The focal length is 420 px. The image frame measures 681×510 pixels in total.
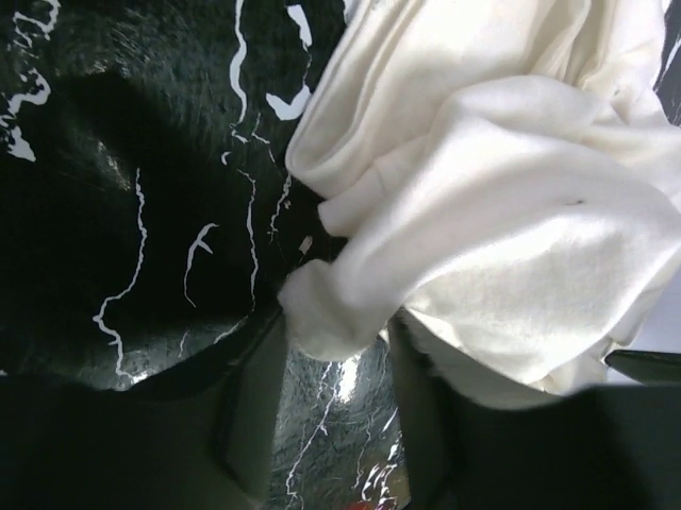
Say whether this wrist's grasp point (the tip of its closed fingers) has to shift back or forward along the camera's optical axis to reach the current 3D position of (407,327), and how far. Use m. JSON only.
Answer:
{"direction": "back", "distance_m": 0.032}

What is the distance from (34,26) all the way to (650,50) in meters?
0.245

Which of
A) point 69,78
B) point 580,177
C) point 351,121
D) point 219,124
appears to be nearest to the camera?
point 69,78

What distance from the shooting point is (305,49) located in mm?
115

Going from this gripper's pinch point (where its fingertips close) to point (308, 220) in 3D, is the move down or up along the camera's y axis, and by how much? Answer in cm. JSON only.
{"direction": "up", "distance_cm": 3.3}

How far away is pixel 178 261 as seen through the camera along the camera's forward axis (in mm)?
118

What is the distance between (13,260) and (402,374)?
101mm

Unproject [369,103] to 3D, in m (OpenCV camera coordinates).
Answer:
(0.009, -0.048, 0.128)

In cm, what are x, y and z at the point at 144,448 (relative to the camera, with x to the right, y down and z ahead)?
(-2.5, 2.4, 5.2)

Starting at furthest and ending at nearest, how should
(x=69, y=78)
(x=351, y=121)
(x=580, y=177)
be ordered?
(x=580, y=177)
(x=351, y=121)
(x=69, y=78)

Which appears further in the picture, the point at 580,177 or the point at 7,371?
the point at 580,177

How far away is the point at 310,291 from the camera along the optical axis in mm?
138

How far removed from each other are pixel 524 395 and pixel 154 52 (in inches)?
4.07

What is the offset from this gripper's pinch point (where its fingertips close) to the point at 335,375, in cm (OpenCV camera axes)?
(-0.1, 3.5, 4.5)

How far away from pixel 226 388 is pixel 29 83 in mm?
71

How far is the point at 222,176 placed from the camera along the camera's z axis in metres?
0.116

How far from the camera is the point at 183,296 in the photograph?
12.4cm

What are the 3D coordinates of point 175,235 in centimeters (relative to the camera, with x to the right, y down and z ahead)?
(-4.6, -0.7, 11.4)

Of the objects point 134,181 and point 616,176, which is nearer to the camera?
point 134,181

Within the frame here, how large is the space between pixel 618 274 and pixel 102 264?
0.583 ft

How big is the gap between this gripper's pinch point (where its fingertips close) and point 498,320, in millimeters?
60

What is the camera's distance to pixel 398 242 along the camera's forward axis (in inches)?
5.18

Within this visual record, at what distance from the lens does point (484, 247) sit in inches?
5.25

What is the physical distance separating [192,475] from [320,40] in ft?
0.364

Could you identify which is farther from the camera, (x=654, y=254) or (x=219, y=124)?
(x=654, y=254)

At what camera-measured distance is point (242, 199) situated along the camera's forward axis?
0.402 ft

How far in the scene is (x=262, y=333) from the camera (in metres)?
0.110
